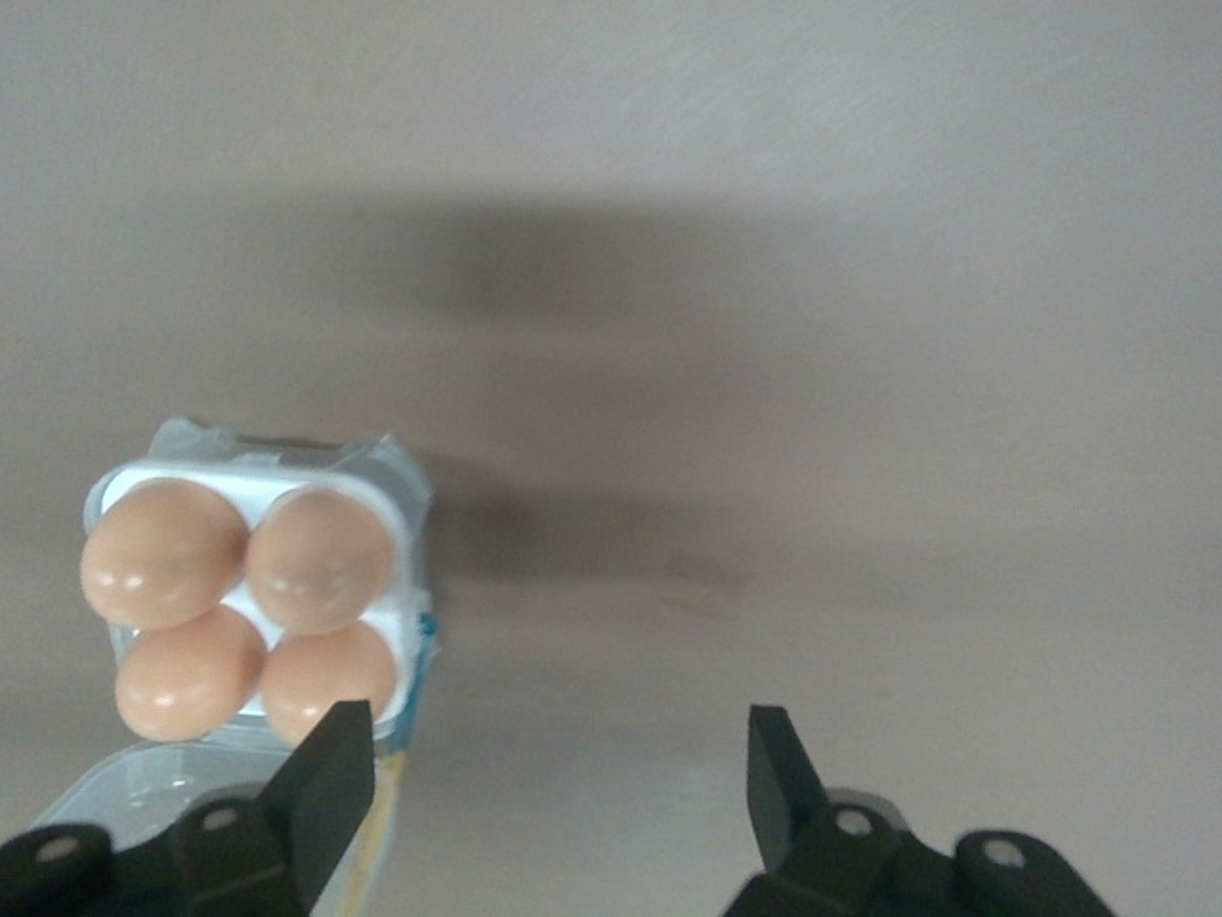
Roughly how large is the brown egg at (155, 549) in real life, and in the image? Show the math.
Real size ≈ 3.9 cm
Opposite edges: (112, 506), (210, 605)
Size in the image = √((210 − 112)² + (605 − 506)²) = 139 px
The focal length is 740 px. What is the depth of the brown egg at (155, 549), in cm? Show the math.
Distance = focal length × real size ÷ size in the image = 740 × 3.9 ÷ 139 = 20.8 cm
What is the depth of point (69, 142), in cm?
21.6
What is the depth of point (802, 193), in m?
0.212
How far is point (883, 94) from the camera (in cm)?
20.2
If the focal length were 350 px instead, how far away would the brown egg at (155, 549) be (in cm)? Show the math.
Distance = focal length × real size ÷ size in the image = 350 × 3.9 ÷ 139 = 9.8 cm
